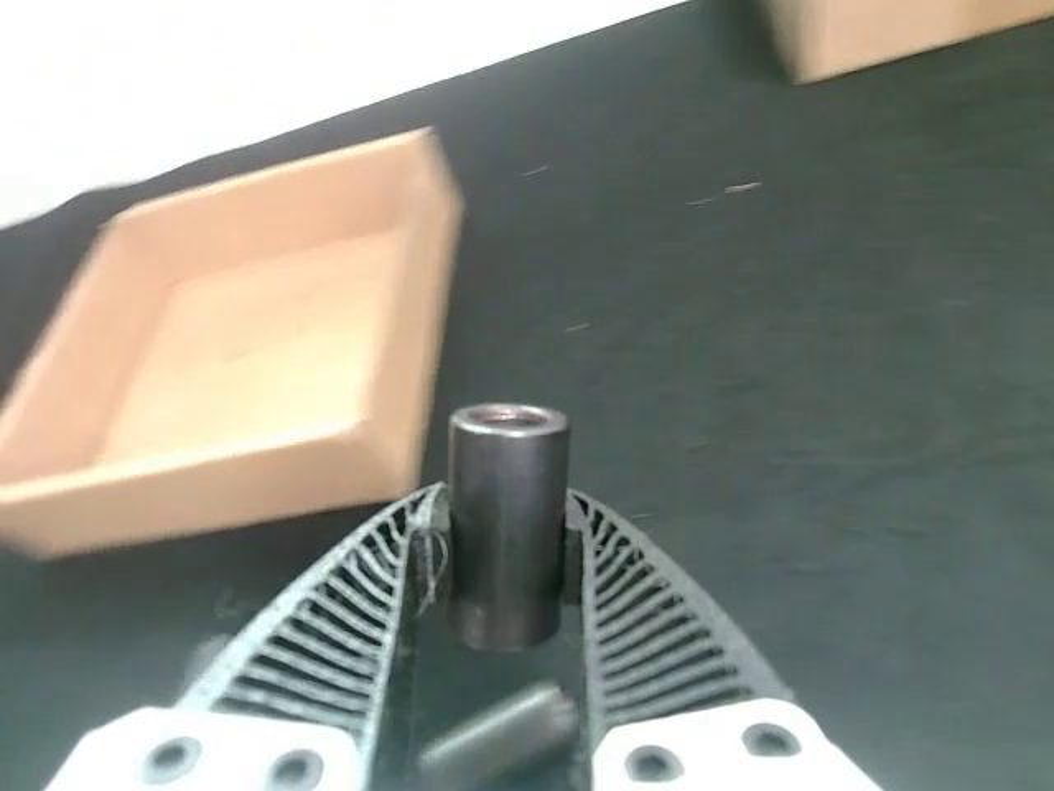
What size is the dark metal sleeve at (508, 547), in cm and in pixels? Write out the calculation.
Physical size ≈ 4.0 cm
Edge pixels: (508, 404), (508, 650)
Size in pixels = 650 − 404 = 246 px
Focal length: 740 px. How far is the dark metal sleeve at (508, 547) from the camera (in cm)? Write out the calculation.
Depth = focal length × physical size ÷ size in pixels = 740 × 4.0 ÷ 246 = 12.0 cm
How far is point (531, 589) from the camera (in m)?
0.121
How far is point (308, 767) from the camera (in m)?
0.073
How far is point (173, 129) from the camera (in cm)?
49.0
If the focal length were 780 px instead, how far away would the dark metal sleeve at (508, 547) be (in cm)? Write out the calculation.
Depth = focal length × physical size ÷ size in pixels = 780 × 4.0 ÷ 246 = 12.7 cm
